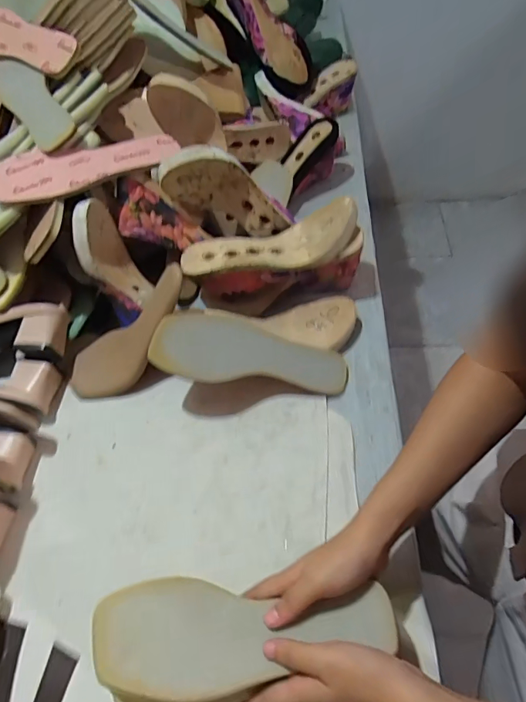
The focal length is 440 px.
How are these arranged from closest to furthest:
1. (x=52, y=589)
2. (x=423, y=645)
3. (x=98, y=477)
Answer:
1. (x=423, y=645)
2. (x=52, y=589)
3. (x=98, y=477)

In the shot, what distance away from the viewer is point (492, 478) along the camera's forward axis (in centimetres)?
49.7

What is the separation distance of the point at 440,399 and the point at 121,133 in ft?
1.973

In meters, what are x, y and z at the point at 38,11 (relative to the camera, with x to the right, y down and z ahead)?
(-0.351, -0.532, 0.696)

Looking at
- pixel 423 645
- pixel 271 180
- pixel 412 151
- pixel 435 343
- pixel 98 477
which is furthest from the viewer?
pixel 412 151

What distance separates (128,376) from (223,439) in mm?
152

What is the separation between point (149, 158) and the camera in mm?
583

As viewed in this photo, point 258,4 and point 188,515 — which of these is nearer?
point 188,515

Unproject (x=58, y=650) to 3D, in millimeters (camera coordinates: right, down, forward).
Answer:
(-207, 302, 449)

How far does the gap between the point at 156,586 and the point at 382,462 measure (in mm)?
271

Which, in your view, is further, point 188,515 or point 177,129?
point 177,129

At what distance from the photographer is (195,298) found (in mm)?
670

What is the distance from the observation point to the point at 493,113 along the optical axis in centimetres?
159.4

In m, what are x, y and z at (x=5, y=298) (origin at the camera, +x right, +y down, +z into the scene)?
(-0.331, -0.068, 0.571)

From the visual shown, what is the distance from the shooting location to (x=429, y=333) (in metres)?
1.447

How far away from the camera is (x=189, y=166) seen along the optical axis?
557mm

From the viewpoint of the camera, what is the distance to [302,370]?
1.832 ft

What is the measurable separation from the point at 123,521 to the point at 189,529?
7.7 cm

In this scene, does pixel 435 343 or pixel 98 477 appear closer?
pixel 98 477

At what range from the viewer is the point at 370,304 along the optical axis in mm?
631

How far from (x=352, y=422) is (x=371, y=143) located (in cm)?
122.9

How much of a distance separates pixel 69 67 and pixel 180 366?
441 mm

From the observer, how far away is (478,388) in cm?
38.3
